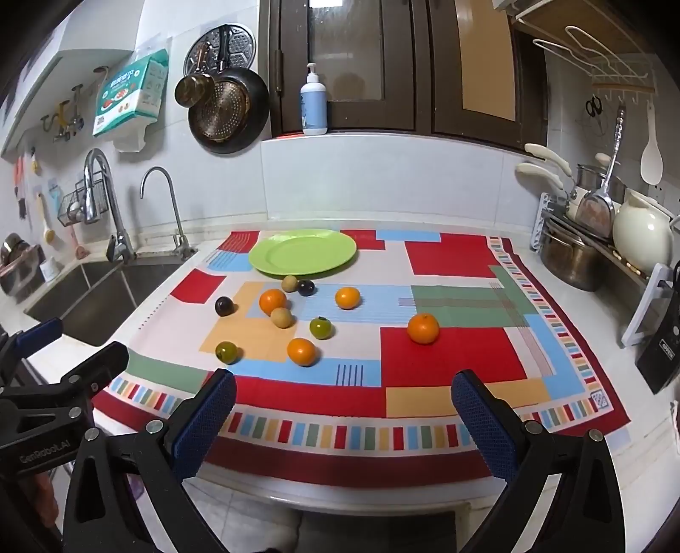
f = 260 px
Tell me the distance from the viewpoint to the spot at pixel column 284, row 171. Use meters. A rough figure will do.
The camera is 0.56 meters from the spot at pixel column 284, row 171.
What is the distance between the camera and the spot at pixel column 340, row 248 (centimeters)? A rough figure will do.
Estimated at 53 centimeters.
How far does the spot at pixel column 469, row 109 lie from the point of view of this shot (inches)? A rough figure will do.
Somewhere near 19 inches.
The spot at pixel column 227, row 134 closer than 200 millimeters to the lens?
no
